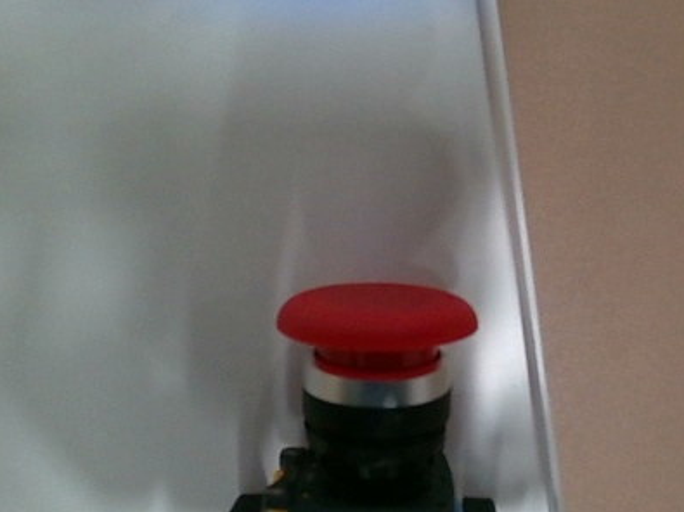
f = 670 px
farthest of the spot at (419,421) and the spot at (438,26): the spot at (438,26)
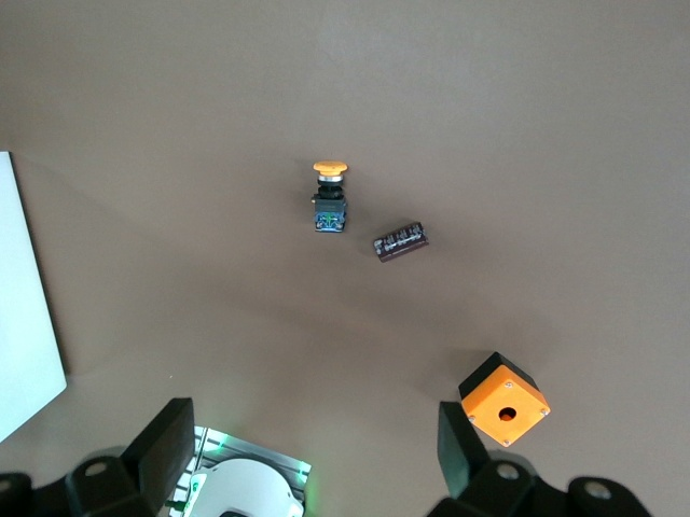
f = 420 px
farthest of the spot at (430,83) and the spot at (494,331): the spot at (494,331)
